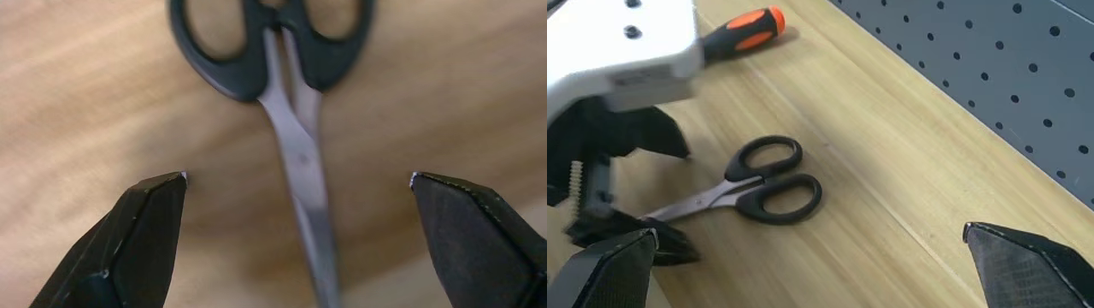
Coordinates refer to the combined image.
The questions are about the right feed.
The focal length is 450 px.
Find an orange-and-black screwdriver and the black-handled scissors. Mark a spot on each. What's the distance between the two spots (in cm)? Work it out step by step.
Orange-and-black screwdriver: pixel (743, 32), depth: about 33.8 cm
Black-handled scissors: pixel (754, 189), depth: about 28.6 cm
Difference across the image: about 12.1 cm
Depth difference = 33.8 - 28.6 = 5.2 cm
Straight-line distance = sqrt(difference across the image^2 + depth difference^2) = sqrt(12.1^2 + 5.2^2) = 13.2 cm
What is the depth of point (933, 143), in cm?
30.4
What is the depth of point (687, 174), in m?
0.297
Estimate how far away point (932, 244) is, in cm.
26.5
